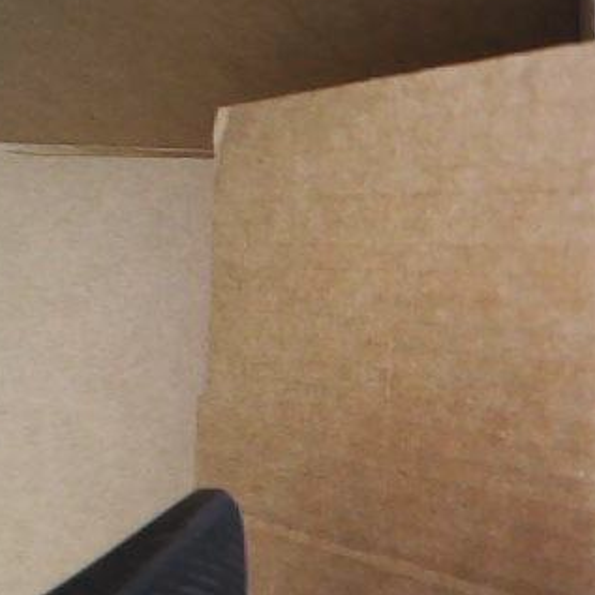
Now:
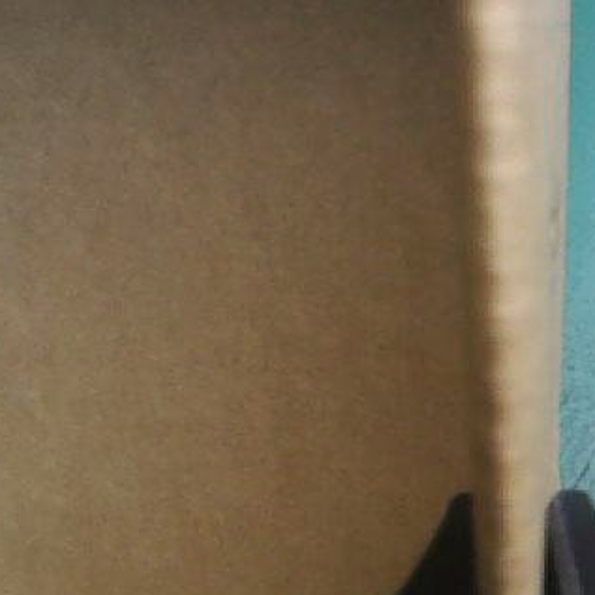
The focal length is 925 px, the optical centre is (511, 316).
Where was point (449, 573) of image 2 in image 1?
on the gripper
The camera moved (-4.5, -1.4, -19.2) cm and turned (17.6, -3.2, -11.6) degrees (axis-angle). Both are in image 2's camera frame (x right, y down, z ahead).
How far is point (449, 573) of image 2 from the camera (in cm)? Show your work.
In image 1: it moves with the camera, so can't triangulate
Depth ≈ 9.6 cm
